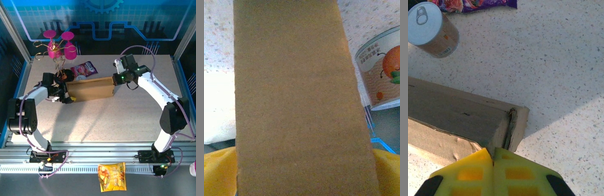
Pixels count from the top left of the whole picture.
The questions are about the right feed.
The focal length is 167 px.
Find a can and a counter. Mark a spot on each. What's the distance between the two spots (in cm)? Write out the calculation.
Can: pixel (431, 30), depth ~ 26.5 cm
Counter: pixel (567, 55), depth ~ 26.4 cm
Offset across the image ~ 22.1 cm
Depth offset = 26.5 - 26.4 = 0.1 cm
Total distance = sqrt(offset across the image**2 + depth offset**2) = sqrt(22.1**2 + 0.1**2) = 22.1 cm
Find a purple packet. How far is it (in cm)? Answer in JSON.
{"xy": [473, 1], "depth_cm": 29.6}
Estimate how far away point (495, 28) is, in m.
0.304
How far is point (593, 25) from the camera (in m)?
0.261
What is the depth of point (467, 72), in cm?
30.4
